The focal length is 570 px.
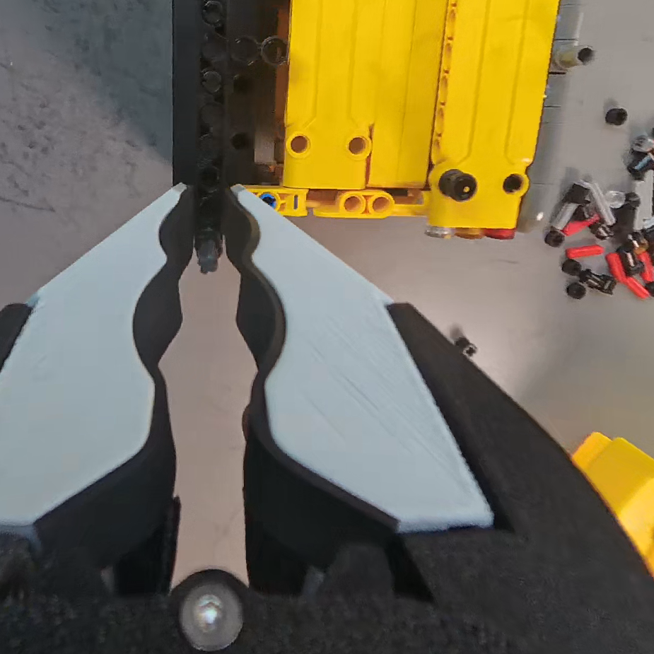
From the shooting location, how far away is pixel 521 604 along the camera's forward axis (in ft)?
0.216

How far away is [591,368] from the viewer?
331 mm

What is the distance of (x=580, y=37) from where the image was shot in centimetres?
25.0

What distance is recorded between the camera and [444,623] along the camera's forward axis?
5.9 cm

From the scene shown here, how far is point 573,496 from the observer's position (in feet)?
0.252

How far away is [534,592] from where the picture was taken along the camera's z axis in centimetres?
6.7
